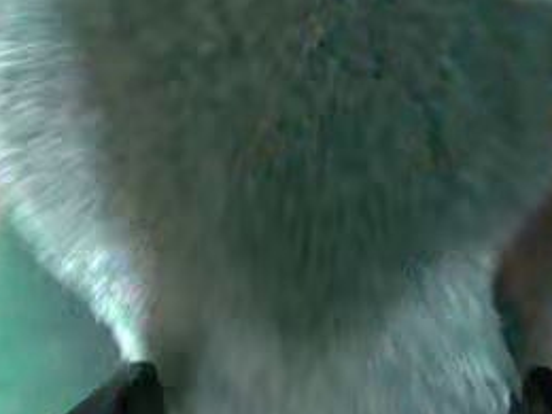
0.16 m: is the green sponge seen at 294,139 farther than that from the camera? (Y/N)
N
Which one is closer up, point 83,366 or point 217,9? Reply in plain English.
Point 217,9, it seems.
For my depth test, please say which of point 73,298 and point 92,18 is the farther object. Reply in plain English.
Point 73,298, I'd say.
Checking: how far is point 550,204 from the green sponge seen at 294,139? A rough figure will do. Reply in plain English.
~0.04 m
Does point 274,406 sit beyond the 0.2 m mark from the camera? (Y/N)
N
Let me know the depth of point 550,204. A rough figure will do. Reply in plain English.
Close to 0.10 m.
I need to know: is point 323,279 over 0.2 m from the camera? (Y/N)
N
